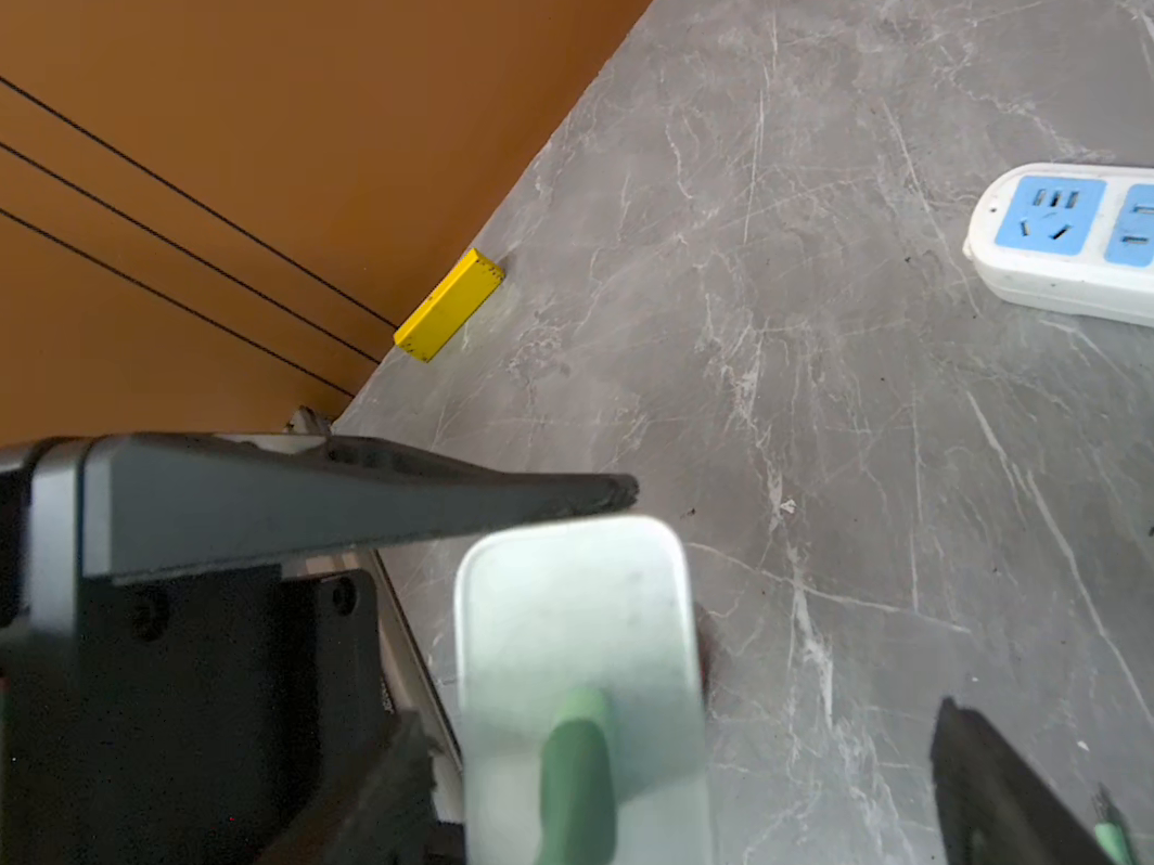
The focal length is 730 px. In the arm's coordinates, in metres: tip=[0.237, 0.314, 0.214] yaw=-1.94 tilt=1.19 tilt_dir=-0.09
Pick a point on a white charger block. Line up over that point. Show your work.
White charger block: at (576, 635)
Where the gripper would land: (687, 752)
Offset right in the image: about -0.007 m
Offset up in the image: about 0.011 m
Image right, in the arm's axes = (cos(yaw), sin(yaw)) = (cos(-1.94), sin(-1.94)) = (-0.361, -0.933)
Image up, in the arm's axes = (-sin(yaw), cos(yaw)) = (0.933, -0.361)
Move = offset right * image right + offset up * image up = -0.007 * (-0.361, -0.933) + 0.011 * (0.933, -0.361) = (0.013, 0.003) m
Goal = tip + move = (0.237, 0.314) + (0.013, 0.003) = (0.250, 0.317) m
Distance to move = sqrt(0.013^2 + 0.003^2) = 0.013 m
Lined up already (within 0.02 m)? 0.013 < 0.02, so yes
